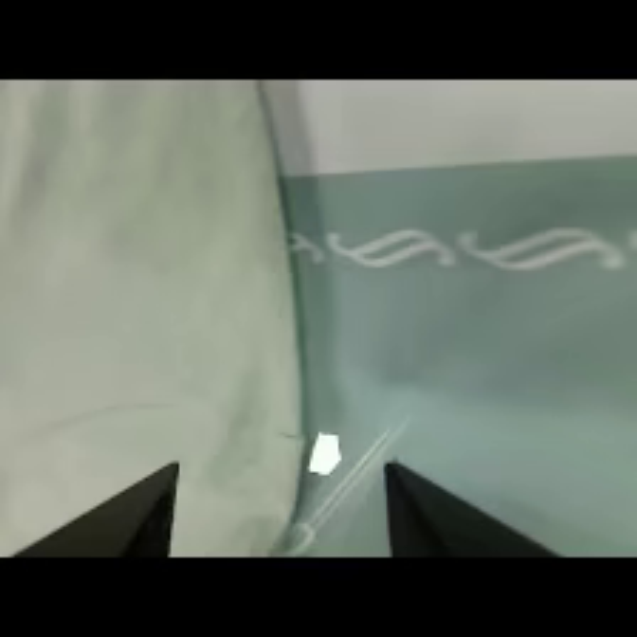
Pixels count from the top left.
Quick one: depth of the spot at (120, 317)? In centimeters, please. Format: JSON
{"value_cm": 24.7}
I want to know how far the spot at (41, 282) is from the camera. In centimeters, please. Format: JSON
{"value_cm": 26.3}
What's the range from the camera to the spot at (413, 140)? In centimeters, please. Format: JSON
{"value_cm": 16.2}
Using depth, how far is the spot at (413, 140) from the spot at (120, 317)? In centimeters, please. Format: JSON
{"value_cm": 13.2}
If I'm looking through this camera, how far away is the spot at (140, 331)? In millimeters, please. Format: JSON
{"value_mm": 245}
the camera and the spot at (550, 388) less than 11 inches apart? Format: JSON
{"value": true}
